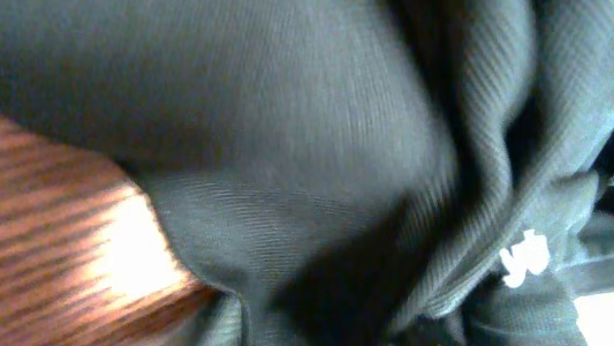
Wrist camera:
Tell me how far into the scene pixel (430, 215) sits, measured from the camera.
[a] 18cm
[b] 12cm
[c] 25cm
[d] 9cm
d

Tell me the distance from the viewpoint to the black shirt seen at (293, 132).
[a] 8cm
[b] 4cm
a

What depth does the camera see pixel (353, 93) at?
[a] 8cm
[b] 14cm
a

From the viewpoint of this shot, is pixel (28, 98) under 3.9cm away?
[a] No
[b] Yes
a

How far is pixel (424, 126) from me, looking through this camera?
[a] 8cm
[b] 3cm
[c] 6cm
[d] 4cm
a

